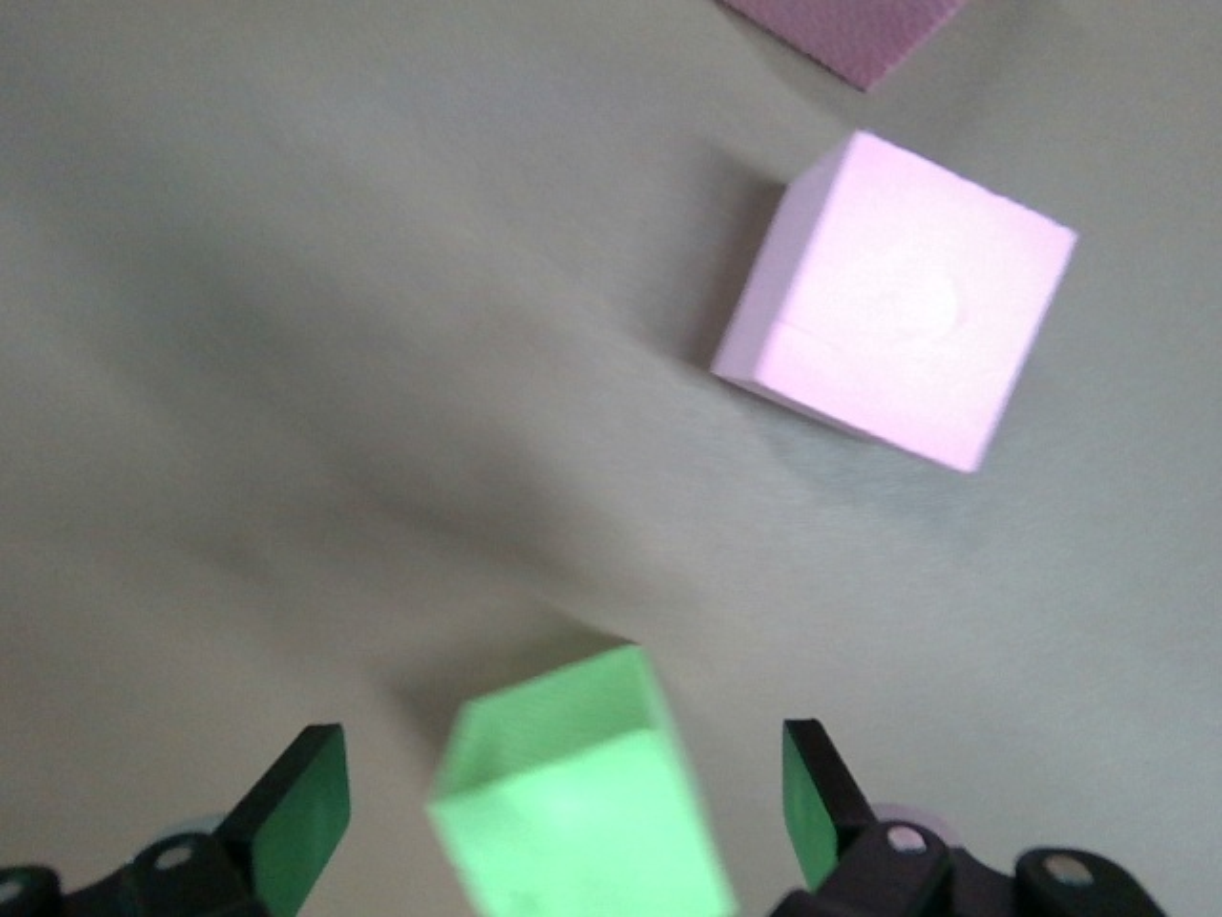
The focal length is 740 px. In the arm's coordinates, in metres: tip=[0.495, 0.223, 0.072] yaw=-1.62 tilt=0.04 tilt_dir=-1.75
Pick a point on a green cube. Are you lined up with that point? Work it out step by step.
Green cube: pixel (575, 793)
Where the gripper would land: (570, 617)
Gap right in the image ≈ 0.001 m
Gap up in the image ≈ -0.025 m
Image right, in the arm's axes = (cos(yaw), sin(yaw)) = (cos(-1.62), sin(-1.62)) = (-0.049, -0.999)
Image up, in the arm's axes = (-sin(yaw), cos(yaw)) = (0.999, -0.049)
Move = gap right × image right + gap up × image up = 0.001 × (-0.049, -0.999) + (-0.025) × (0.999, -0.049) = (-0.025, 0.000) m
Target = tip + move = (0.495, 0.223) + (-0.025, 0.000) = (0.470, 0.223) m
Length of the move = √((-0.025)² + 0.000²) = 0.025 m
Lined up (within 0.02 m)? 0.025 ≥ 0.02, so no
